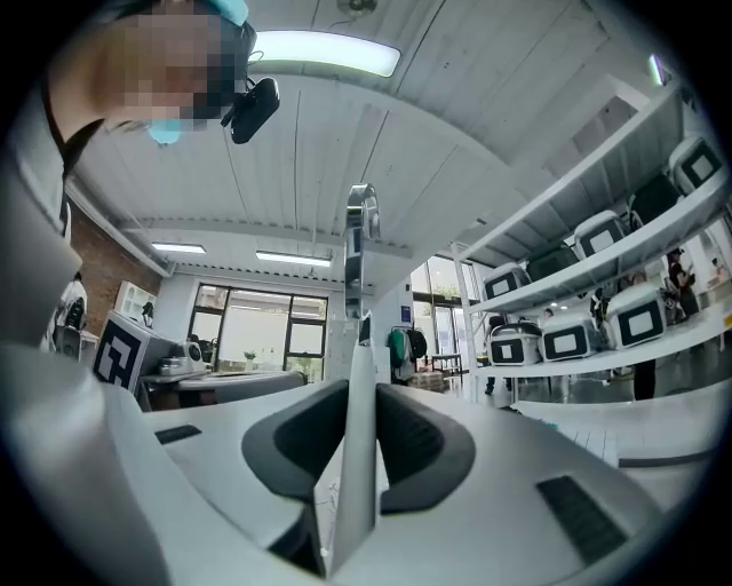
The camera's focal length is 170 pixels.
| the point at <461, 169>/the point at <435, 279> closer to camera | The point at <461, 169>. |
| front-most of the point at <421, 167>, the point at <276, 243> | The point at <421, 167>. |
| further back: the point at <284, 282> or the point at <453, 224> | The point at <284, 282>. |
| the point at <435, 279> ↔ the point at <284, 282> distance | 4.03 m. |
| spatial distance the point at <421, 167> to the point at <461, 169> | 0.42 m. |
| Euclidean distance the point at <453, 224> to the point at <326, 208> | 1.57 m. |
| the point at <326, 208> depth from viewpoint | 1.94 m. |
